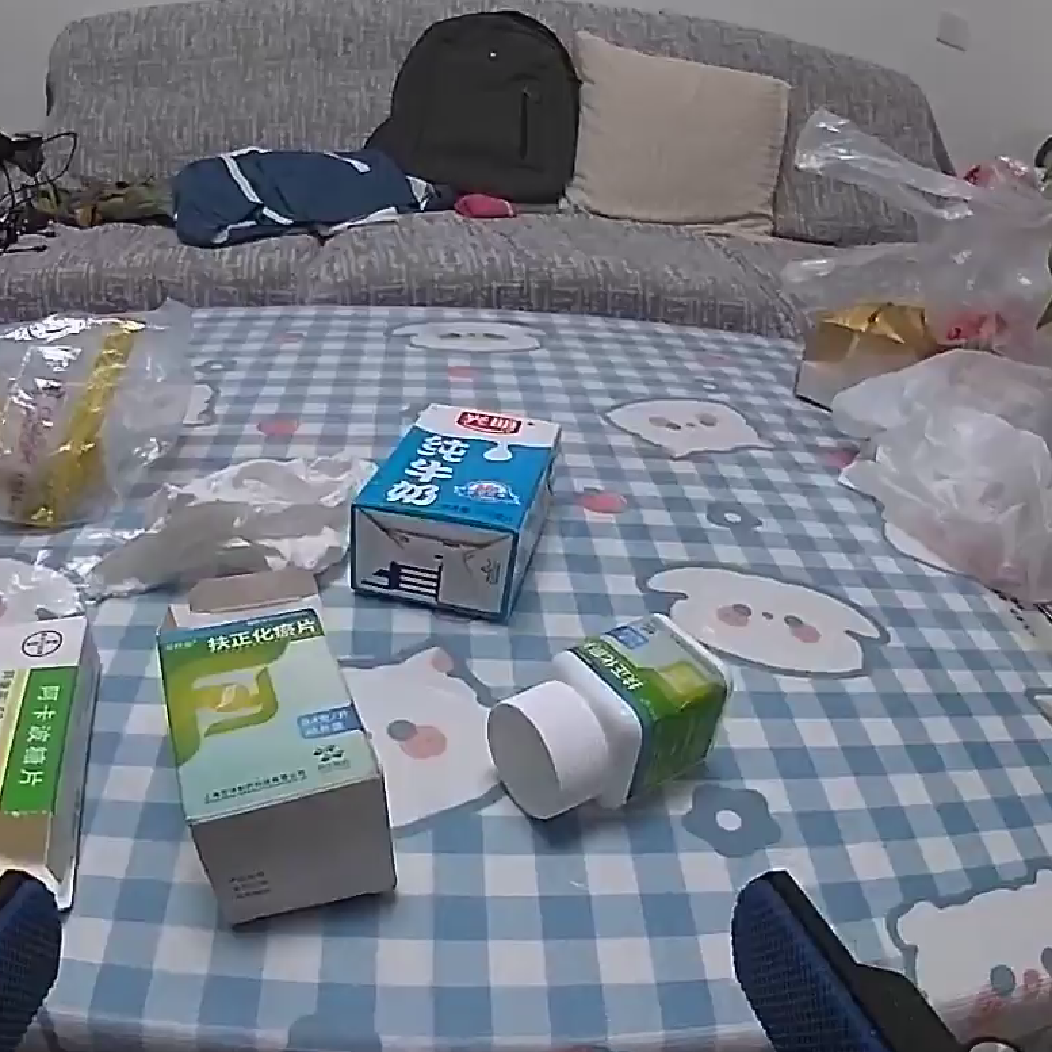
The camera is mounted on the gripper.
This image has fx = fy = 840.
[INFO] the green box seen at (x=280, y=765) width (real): 4.8 centimeters
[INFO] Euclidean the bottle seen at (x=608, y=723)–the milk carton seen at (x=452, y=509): 11.3 centimeters
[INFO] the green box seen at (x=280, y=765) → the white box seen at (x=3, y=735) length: 10.2 centimeters
